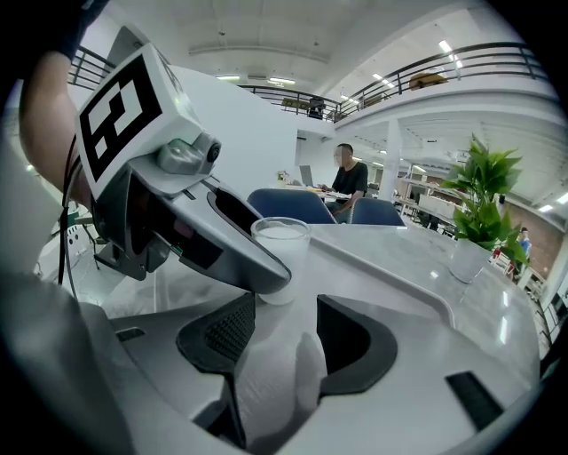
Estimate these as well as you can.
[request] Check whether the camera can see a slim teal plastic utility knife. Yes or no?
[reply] no
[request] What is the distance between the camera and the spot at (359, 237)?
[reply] 0.36 metres
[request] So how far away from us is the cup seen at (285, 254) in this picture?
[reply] 0.13 metres
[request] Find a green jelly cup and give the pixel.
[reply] I can't see the green jelly cup here.
